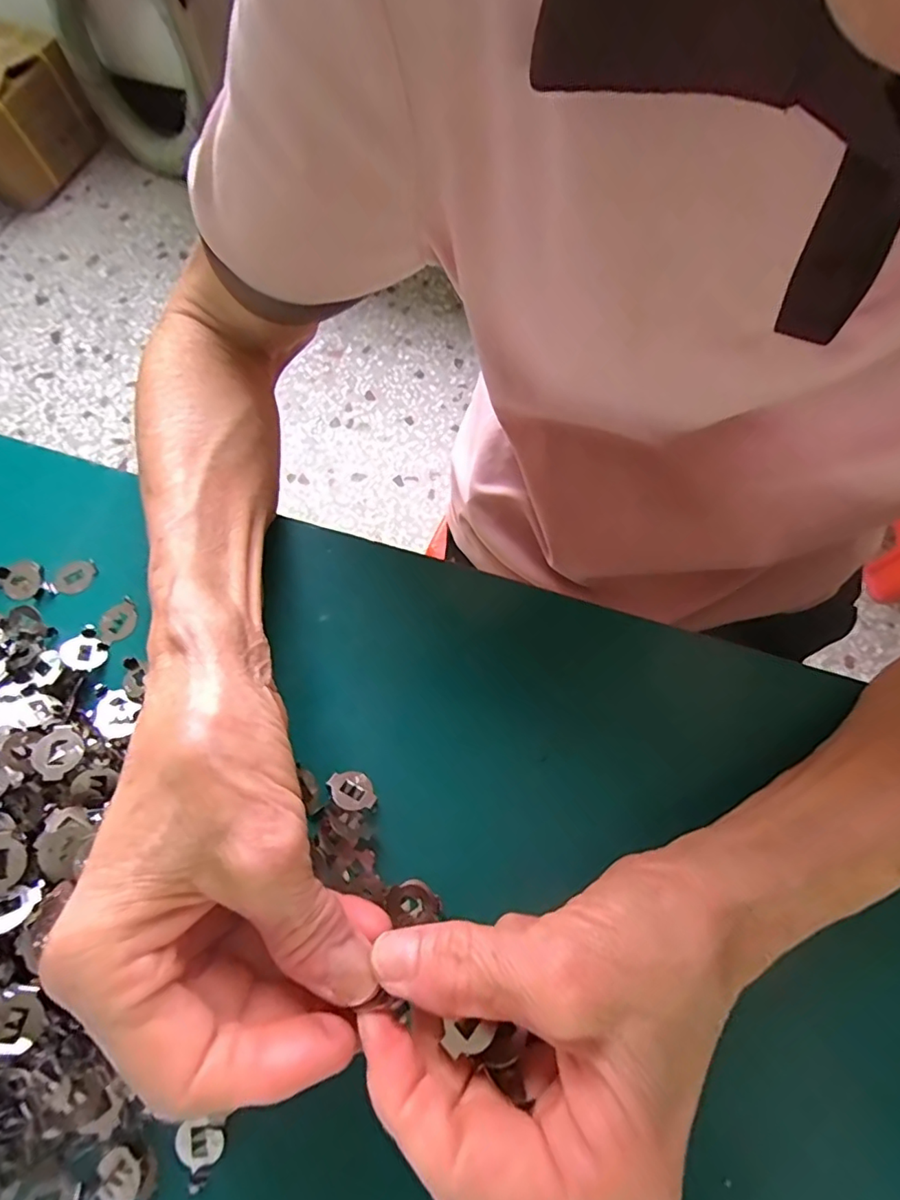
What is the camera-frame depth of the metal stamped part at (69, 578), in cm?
25.7
